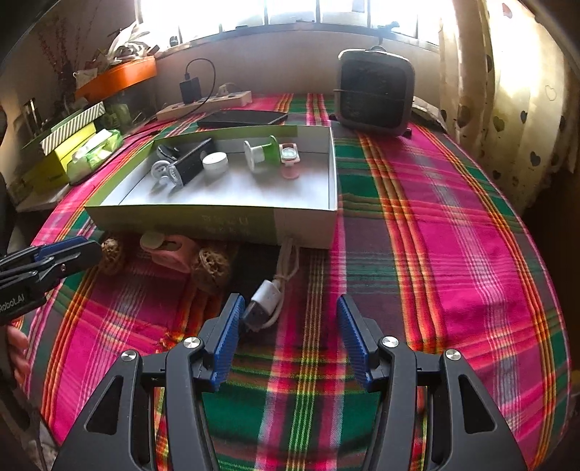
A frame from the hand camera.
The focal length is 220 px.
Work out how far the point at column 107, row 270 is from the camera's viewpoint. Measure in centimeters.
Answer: It's 13.5 centimeters away.
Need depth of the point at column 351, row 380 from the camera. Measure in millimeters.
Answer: Approximately 97 millimeters.
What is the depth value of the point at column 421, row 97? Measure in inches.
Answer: Depth: 17.7 inches.
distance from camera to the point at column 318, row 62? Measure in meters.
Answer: The depth is 0.446 meters.
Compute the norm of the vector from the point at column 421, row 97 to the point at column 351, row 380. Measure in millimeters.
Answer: Best guess: 695 millimeters.
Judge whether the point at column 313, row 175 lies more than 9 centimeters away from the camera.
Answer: yep
